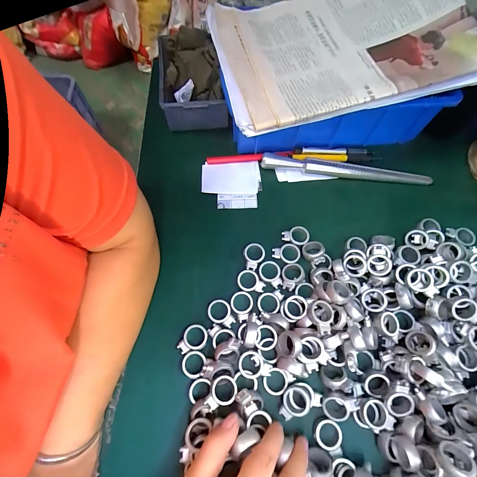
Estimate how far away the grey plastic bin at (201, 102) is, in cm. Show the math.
Edge pixels: (182, 27), (204, 129)
Real span parallel to the image plane ≈ 16.6 cm
Span in the image = √((204 - 182)² + (129 - 27)²) = 104 px
Focal length ≈ 260 px
Distance = focal length × real span / span in the image = 260 × 16.6 / 104 = 41.5 cm
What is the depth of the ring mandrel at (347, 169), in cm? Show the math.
Edge pixels: (261, 160), (432, 182)
Real span parallel to the image plane ≈ 24.5 cm
Span in the image = √((432 - 261)² + (182 - 160)²) = 172 px
Distance = focal length × real span / span in the image = 260 × 24.5 / 172 = 37.0 cm
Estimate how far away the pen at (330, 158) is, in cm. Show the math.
Edge pixels: (294, 158), (380, 158)
Real span parallel to the image plane ≈ 12.6 cm
Span in the image = 380 - 294 = 86 px
Distance = focal length × real span / span in the image = 260 × 12.6 / 86 = 38.1 cm
